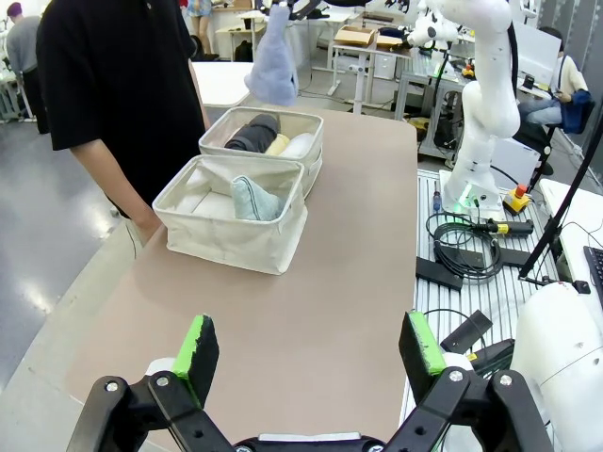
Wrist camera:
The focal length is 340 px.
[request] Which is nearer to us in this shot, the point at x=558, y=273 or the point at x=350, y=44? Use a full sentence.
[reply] Depth-wise, of the point at x=558, y=273 and the point at x=350, y=44, the nearer is the point at x=558, y=273.
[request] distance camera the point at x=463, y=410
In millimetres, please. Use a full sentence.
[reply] The point at x=463, y=410 appears at a camera distance of 90 mm.
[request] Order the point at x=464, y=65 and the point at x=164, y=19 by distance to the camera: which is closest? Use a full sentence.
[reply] Of the two, the point at x=464, y=65 and the point at x=164, y=19, the one nearest the camera is the point at x=164, y=19.
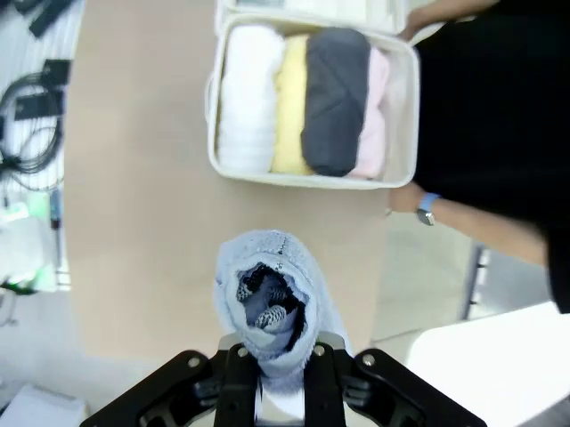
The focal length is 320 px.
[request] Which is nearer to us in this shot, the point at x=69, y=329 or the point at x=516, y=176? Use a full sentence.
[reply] Depth-wise, of the point at x=69, y=329 and the point at x=516, y=176, the nearer is the point at x=516, y=176.
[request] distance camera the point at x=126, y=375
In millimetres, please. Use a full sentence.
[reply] The point at x=126, y=375 appears at a camera distance of 1436 mm.
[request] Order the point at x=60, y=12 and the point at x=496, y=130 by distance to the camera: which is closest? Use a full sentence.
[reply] Of the two, the point at x=60, y=12 and the point at x=496, y=130, the one nearest the camera is the point at x=496, y=130.
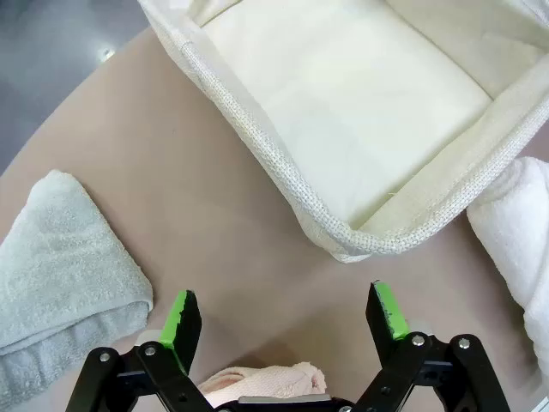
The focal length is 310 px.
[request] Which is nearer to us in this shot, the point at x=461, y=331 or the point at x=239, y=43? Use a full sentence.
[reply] Depth-wise, of the point at x=461, y=331 and the point at x=239, y=43, the nearer is the point at x=461, y=331.
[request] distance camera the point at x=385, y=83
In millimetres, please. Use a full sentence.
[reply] The point at x=385, y=83 appears at a camera distance of 244 mm.
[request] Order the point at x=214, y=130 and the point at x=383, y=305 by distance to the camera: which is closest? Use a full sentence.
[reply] Of the two, the point at x=214, y=130 and the point at x=383, y=305, the one nearest the camera is the point at x=383, y=305.
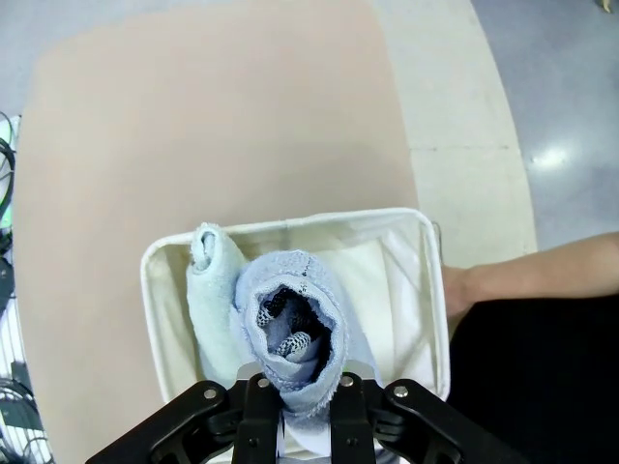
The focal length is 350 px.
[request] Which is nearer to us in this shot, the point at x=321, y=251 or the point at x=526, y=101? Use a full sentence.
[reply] Depth-wise, of the point at x=321, y=251 and the point at x=526, y=101, the nearer is the point at x=321, y=251.
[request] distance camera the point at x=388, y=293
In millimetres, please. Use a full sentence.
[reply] The point at x=388, y=293 appears at a camera distance of 441 mm.
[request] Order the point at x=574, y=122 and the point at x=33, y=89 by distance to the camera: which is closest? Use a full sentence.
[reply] Of the two, the point at x=574, y=122 and the point at x=33, y=89, the one nearest the camera is the point at x=33, y=89.
